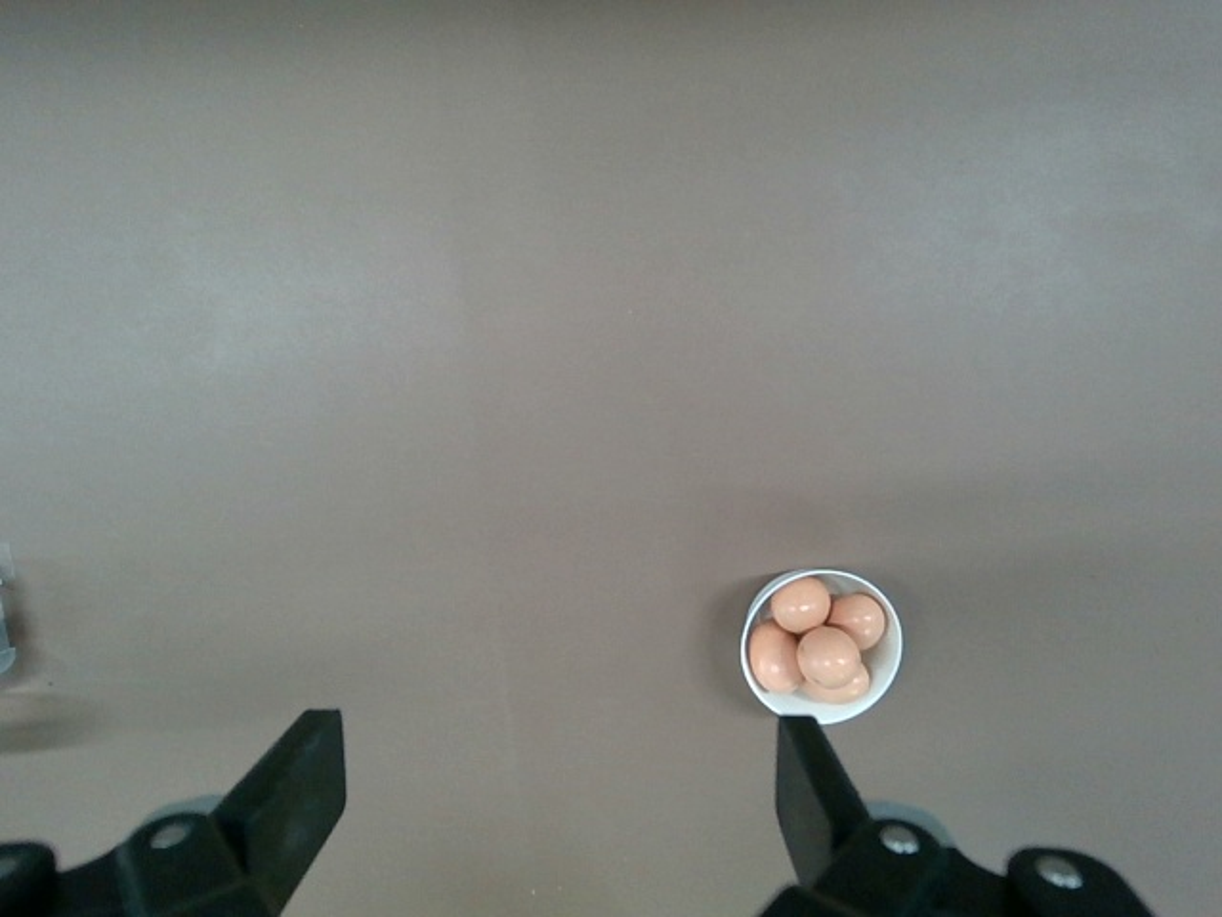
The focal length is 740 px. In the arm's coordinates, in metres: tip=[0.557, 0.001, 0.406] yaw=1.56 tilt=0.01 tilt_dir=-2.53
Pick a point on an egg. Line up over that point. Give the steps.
Egg: pixel (827, 658)
Spot straight below the gripper: (600, 483)
Gap right in the image ≈ 0.156 m
Gap up in the image ≈ -0.114 m
Image right, in the arm's axes = (cos(yaw), sin(yaw)) = (cos(1.56), sin(1.56)) = (0.011, 1.000)
Image up, in the arm's axes = (-sin(yaw), cos(yaw)) = (-1.000, 0.011)
Move = gap right × image right + gap up × image up = 0.156 × (0.011, 1.000) + (-0.114) × (-1.000, 0.011) = (0.116, 0.155) m
New position = tip + move = (0.557, 0.001) + (0.116, 0.155) = (0.673, 0.156) m
Distance to move = √(0.116² + 0.155²) = 0.194 m
Lined up to begin with (within 0.02 m)? 0.194 ≥ 0.02, so no
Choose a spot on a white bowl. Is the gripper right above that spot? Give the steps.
White bowl: pixel (747, 652)
Spot straight below the gripper: (600, 483)
Gap right in the image ≈ 0.109 m
Gap up in the image ≈ -0.127 m
Image right, in the arm's axes = (cos(yaw), sin(yaw)) = (cos(1.56), sin(1.56)) = (0.011, 1.000)
Image up, in the arm's axes = (-sin(yaw), cos(yaw)) = (-1.000, 0.011)
Move = gap right × image right + gap up × image up = 0.109 × (0.011, 1.000) + (-0.127) × (-1.000, 0.011) = (0.128, 0.108) m
New position = tip + move = (0.557, 0.001) + (0.128, 0.108) = (0.685, 0.109) m
Distance to move = √(0.128² + 0.108²) = 0.167 m
Lined up (within 0.02 m)? 0.167 ≥ 0.02, so no
